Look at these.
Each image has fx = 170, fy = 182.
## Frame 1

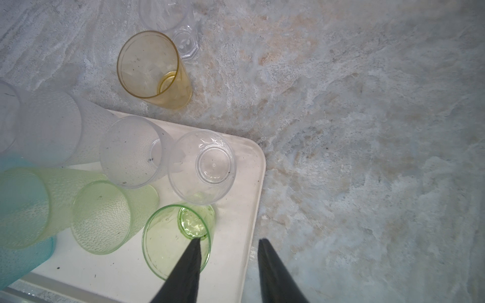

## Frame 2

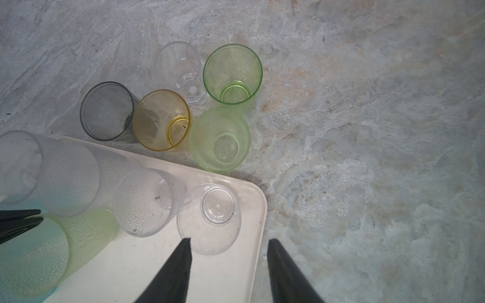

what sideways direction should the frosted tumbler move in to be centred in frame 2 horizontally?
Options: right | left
right
